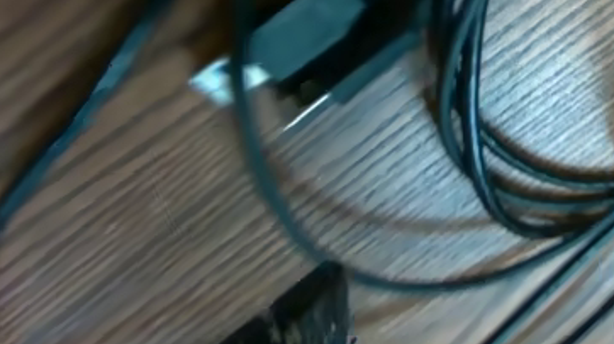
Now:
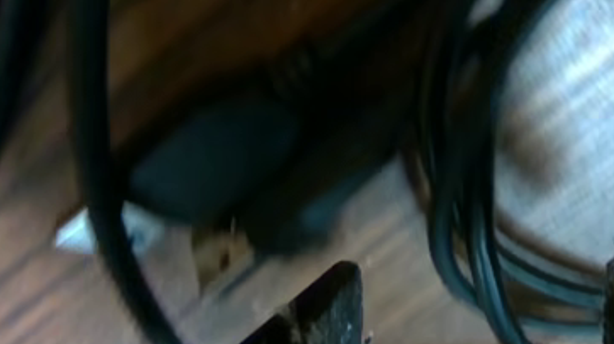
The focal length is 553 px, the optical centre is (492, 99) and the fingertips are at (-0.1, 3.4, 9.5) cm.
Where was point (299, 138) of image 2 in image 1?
[360, 17]
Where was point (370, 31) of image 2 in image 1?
out of view
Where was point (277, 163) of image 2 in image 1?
[346, 34]
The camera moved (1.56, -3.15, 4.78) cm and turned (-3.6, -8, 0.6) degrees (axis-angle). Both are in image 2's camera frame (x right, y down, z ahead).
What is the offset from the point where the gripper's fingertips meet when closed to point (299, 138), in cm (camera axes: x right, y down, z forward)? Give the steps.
In image 1: (360, 17)
Lens distortion: small
Without the rotation = (360, 17) rotated by (3.6, 8, -0.6) degrees = (437, -16)
Disparity in y = -16 - 138 = -154 px
Pixels from centre = -16 - 99 = -115 px
Depth = (focal length * move down - pixels from centre * move ahead) / disparity = (553 * (-3.15) - (-115) * 4.78) / (-154) = (-1741.95 - (-549.7)) / (-154) = -1192.25 / (-154) = 7.7 cm
Right of the camera = (x - centre x) * depth / focal length = (299 - 492) * 7.7 / 553 = -2.7 cm
Down from the camera = (y - centre y) * depth / focal length = (138 - 99) * 7.7 / 553 = 0.5 cm
Offset = (right, down, depth) - fingertips = (-2.7, 0.5, 7.7) - (-0.1, 3.4, 9.5) = (-2.6, -2.9, -1.8) cm
If I closed now, would that point be between the fingertips? no
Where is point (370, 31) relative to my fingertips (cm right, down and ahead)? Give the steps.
In image 1: out of view, so can't triangulate
Depth ≈ 8.2 cm
Right of the camera = (x - centre x) * depth / focal length = (370 - 492) * 8.2 / 553 = -1.8 cm
Down from the camera = (y - centre y) * depth / focal length = (31 - 99) * 8.2 / 553 = -1.0 cm
Offset = (right, down, depth) - fingertips = (-1.8, -1.0, 8.2) - (-0.1, 3.4, 9.5) = (-1.7, -4.4, -1.3) cm
If I closed now, would that point be between the fingertips? no
